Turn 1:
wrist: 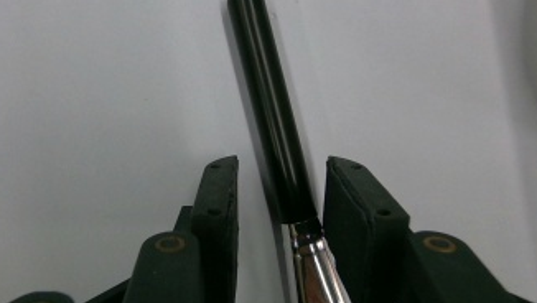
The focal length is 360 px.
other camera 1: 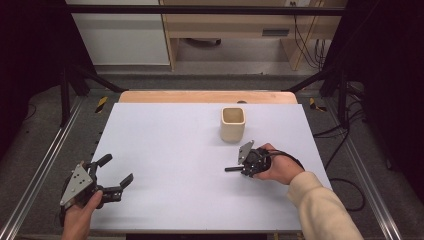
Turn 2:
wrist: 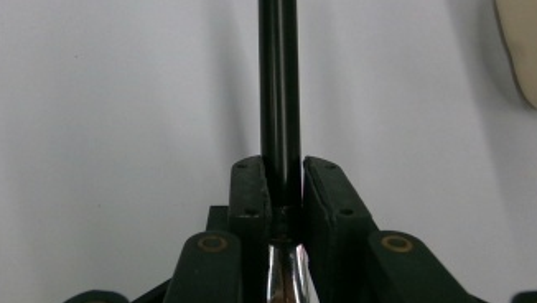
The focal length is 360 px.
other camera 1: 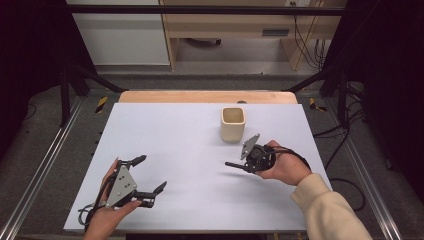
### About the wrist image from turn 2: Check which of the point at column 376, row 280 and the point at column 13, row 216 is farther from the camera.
The point at column 13, row 216.

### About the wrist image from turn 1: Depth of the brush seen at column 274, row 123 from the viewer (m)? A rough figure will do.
0.09 meters.

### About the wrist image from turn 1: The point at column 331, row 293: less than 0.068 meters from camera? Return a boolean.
False

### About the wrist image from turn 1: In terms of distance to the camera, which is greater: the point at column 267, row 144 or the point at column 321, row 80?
The point at column 321, row 80.

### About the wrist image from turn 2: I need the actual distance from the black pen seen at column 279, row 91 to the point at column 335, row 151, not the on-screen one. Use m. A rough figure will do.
0.07 meters.

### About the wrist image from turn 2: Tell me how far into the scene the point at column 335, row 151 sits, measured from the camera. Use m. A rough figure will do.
0.16 meters.

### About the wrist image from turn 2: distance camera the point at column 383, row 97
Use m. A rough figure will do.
0.17 meters.

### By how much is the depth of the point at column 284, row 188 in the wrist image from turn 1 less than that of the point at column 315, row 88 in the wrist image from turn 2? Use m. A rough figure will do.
0.07 meters.

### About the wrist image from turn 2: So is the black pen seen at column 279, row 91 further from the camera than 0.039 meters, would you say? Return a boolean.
True

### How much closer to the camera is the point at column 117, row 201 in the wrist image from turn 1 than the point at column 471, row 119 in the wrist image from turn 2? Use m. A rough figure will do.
0.07 meters.

